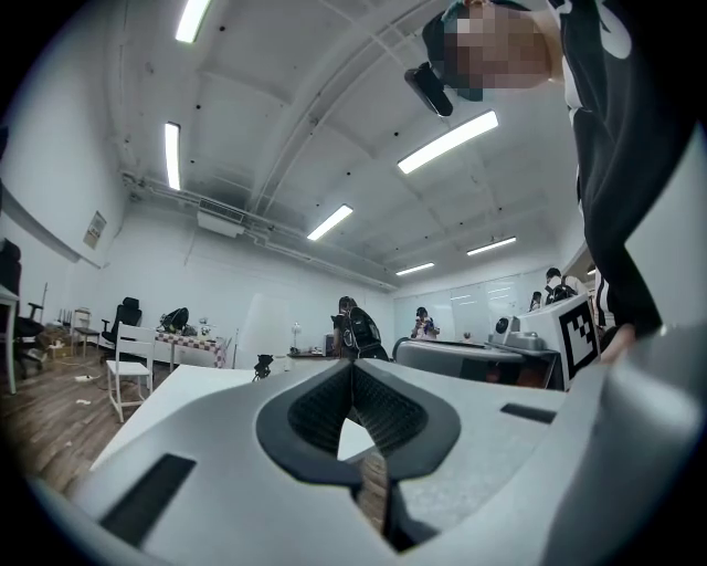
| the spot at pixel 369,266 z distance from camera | 5.28 m |
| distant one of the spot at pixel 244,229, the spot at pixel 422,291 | the spot at pixel 422,291 |
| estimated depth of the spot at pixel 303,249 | 3.93 m |
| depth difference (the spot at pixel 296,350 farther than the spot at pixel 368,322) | 0.26 m |
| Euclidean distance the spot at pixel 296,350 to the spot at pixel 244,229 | 2.43 m |
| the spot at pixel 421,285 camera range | 5.11 m |
